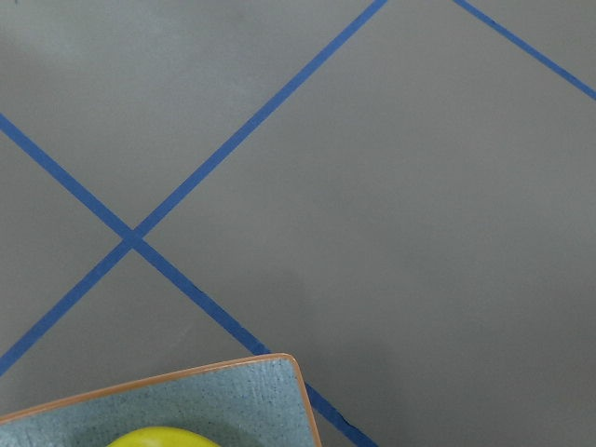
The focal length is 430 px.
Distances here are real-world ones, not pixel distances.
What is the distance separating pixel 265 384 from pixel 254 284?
94 millimetres

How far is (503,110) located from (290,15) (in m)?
0.228

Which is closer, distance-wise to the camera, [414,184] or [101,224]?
[101,224]

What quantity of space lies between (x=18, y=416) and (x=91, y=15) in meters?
0.348

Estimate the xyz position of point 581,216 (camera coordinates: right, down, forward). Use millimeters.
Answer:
(256, -8, 390)

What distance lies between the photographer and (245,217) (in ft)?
1.177

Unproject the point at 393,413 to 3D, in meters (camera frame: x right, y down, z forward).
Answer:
(0.071, 0.141, 0.323)

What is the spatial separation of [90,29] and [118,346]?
0.290 metres

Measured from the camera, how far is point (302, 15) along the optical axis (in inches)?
16.90

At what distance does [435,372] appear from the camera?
1.099ft

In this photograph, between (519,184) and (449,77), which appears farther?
(449,77)

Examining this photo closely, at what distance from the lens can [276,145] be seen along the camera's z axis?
1.253 feet

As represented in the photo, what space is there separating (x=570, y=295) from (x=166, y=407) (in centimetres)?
33.1

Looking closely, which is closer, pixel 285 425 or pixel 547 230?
pixel 285 425

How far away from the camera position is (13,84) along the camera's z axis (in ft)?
1.229

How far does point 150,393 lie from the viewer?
0.257 metres

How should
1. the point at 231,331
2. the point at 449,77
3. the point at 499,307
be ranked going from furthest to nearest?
the point at 449,77
the point at 499,307
the point at 231,331

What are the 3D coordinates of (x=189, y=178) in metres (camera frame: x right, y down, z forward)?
(-0.091, -0.040, 0.365)

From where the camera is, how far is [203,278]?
340 millimetres

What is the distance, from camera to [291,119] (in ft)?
1.286

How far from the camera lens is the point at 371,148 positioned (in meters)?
0.390

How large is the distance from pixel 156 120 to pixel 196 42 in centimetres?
9.0

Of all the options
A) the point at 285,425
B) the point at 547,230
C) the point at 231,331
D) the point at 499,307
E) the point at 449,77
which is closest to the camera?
the point at 285,425
